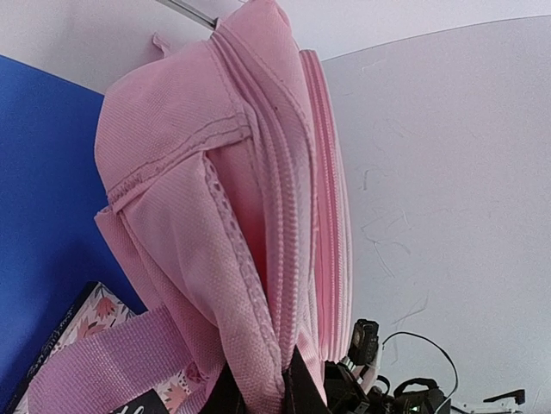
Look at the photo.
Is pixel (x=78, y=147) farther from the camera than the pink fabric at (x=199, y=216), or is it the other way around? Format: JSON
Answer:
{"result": "pixel (x=78, y=147)"}
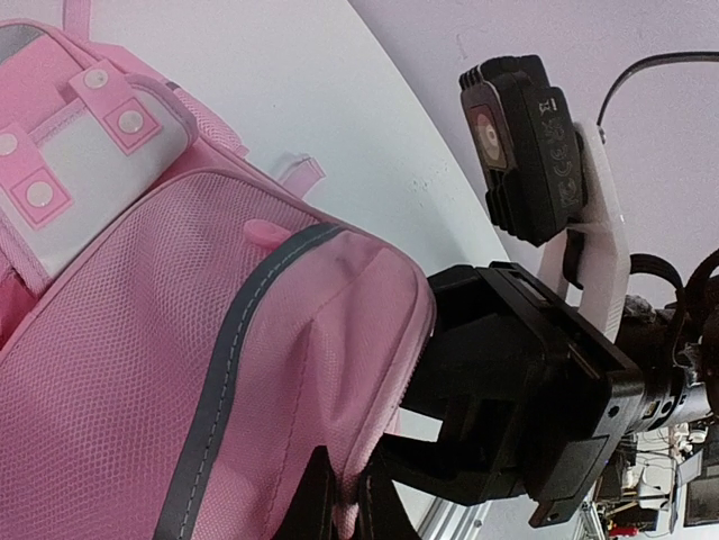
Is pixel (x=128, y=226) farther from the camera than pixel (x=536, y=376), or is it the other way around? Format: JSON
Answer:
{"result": "pixel (x=128, y=226)"}
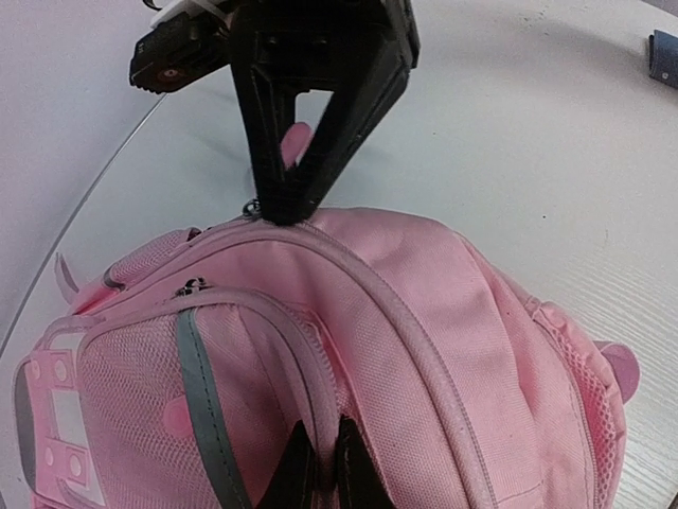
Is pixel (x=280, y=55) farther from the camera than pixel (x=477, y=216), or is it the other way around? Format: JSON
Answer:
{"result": "pixel (x=477, y=216)"}
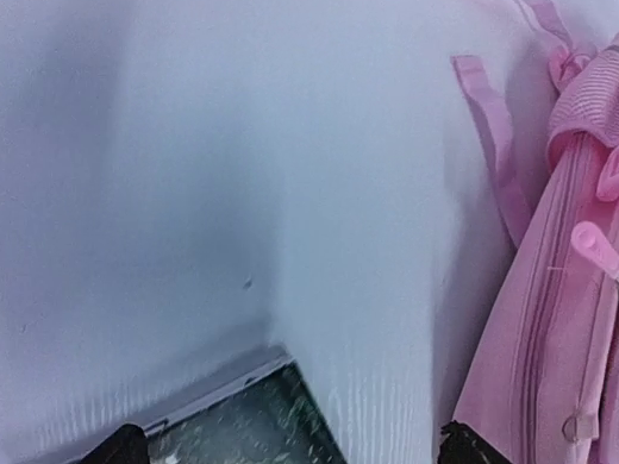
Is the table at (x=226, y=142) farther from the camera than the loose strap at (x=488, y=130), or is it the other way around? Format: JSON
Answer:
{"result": "loose strap"}
